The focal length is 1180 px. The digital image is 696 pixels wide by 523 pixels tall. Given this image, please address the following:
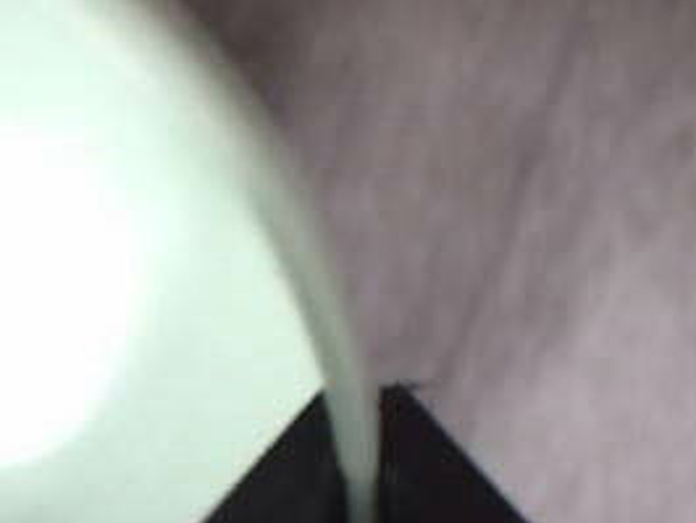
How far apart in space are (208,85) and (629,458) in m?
0.077

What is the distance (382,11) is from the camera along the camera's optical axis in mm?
153

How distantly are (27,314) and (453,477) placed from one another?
0.073 meters

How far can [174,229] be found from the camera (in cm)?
14.5

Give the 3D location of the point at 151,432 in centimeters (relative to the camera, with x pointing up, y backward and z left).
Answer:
(-2.1, -15.3, 2.5)

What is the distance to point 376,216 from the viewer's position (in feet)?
0.528

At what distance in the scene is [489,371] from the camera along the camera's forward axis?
164 mm

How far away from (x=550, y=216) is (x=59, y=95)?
6.5 centimetres

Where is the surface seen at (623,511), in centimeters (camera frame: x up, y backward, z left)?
(-3.4, -16.7, -3.8)

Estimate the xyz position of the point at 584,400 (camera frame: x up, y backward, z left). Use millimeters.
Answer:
(-19, -163, -32)

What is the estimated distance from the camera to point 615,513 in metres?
0.167

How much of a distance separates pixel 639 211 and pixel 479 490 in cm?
6.4

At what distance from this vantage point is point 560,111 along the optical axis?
0.503ft

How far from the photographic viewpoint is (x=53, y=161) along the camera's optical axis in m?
0.147

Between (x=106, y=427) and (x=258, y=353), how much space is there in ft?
0.095

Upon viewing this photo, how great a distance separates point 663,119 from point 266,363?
60mm

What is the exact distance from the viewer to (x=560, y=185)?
156 mm

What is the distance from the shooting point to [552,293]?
0.160 m
